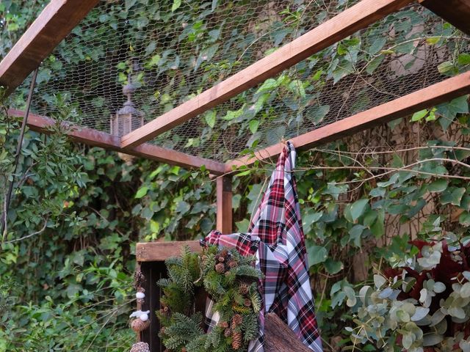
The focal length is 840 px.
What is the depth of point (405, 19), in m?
4.04
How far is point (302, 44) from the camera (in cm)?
359.9
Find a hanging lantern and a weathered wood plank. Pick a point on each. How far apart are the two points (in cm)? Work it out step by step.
Hanging lantern: pixel (126, 118), depth ≈ 457.6 cm
Weathered wood plank: pixel (115, 144), depth ≈ 471.9 cm
Gap across the image ≈ 16.0 cm
Depth gap = 471.9 − 457.6 = 14.3 cm
Total distance = √(gap across the image² + depth gap²) = √(16.0² + 14.3²) = 21.5 cm
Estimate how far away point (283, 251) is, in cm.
409.7
